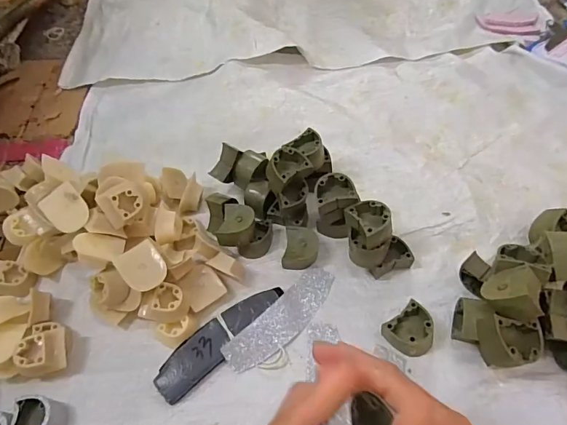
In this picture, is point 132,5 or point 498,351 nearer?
point 498,351

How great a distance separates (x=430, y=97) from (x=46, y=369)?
607mm

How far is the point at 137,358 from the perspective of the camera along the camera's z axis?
0.42 m

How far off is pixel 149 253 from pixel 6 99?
0.50 m

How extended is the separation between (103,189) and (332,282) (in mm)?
274

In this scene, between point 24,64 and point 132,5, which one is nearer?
point 24,64

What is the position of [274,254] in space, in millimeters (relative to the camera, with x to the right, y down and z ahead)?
(-12, 51, 493)

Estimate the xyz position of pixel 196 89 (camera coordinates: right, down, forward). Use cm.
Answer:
(-14.0, -19.8, 65.0)

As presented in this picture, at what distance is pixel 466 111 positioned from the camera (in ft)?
1.97

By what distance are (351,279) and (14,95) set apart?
25.96 inches

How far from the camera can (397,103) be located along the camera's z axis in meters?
0.63

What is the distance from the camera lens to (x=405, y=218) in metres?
0.51

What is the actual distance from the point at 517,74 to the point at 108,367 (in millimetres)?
693

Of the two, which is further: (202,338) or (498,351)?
(202,338)

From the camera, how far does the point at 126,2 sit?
864 mm

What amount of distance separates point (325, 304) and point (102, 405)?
24.9 centimetres

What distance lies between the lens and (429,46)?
70.0cm

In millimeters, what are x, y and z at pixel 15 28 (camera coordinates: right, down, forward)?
(-499, -342, 747)

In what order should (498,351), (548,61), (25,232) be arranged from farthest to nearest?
(548,61) > (25,232) > (498,351)

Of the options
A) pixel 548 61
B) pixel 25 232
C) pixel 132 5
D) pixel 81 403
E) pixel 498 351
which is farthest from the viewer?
pixel 132 5

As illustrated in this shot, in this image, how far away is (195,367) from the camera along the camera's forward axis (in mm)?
410

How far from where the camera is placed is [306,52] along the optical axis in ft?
2.33

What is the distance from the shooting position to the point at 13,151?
2.038 ft
